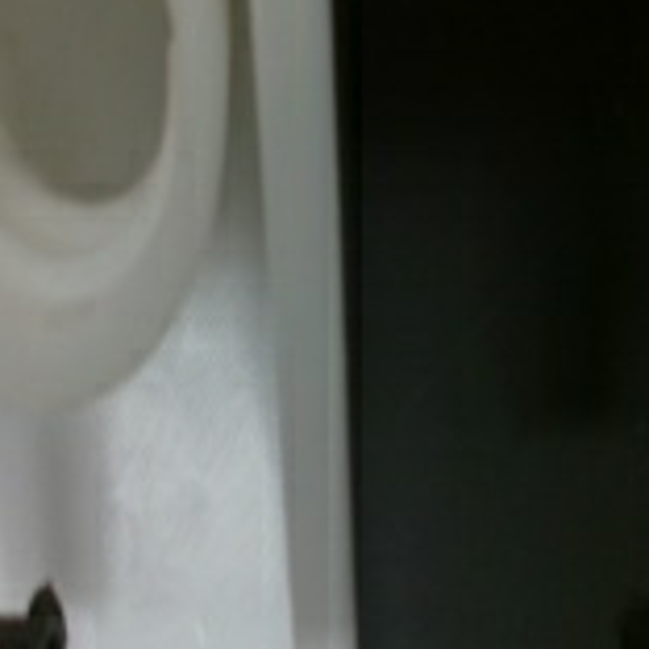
please estimate depth for the spot at pixel (538, 101)
No need to be exact. Don't use digits. Ninety-two millimetres
The spot at pixel (52, 176) or the spot at pixel (509, 534), which one's closer? The spot at pixel (52, 176)
I'd like the distance from the camera to the spot at pixel (480, 347). No need to be exact. Don't use digits. Ninety-nine millimetres
Estimate how far the spot at pixel (205, 646) lies from the spot at pixel (538, 101) in the physical scene. No need to be exact. Don't use digits. Sixty-eight millimetres
How far from the camera would you say the spot at pixel (472, 122) is? No need to be exact. Don't use digits. Ninety-two millimetres
Estimate depth: the spot at pixel (205, 646). No need to be exact. Don't use digits. One hundred four millimetres
Depth estimate for the spot at pixel (530, 272), please. No need to be exact. Don't use digits. Ninety-eight millimetres
